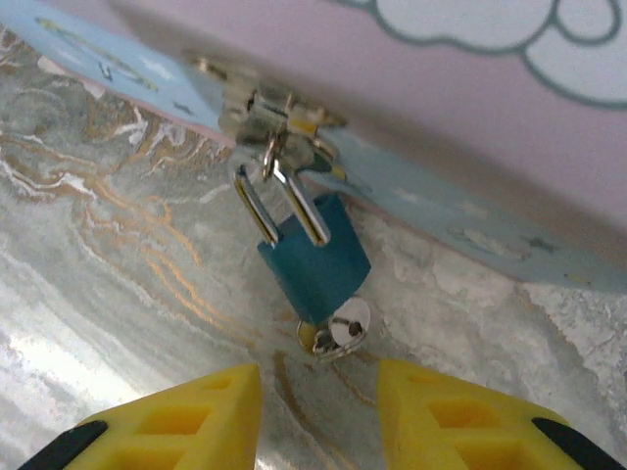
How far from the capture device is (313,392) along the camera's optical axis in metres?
0.111

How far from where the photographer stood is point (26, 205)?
0.364 ft

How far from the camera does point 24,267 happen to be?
11.0 centimetres

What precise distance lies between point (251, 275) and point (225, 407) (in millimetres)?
47

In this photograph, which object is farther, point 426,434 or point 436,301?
point 436,301

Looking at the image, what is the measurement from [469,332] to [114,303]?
105mm

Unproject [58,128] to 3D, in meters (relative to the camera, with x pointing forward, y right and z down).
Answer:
(0.112, -0.076, -0.032)

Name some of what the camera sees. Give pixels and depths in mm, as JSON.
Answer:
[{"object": "silver key", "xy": [345, 327], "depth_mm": 111}, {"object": "small teal padlock", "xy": [313, 257], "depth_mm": 89}]

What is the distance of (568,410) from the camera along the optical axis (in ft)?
0.369

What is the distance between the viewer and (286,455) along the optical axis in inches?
4.32

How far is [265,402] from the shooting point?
0.362 feet

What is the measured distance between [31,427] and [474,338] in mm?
131

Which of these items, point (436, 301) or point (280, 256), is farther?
point (436, 301)

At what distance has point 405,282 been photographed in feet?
0.370

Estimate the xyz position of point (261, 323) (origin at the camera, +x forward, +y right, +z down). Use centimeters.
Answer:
(11.1, -1.6, 2.6)

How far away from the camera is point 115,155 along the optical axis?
0.112 metres

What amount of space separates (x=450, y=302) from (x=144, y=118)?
0.347ft
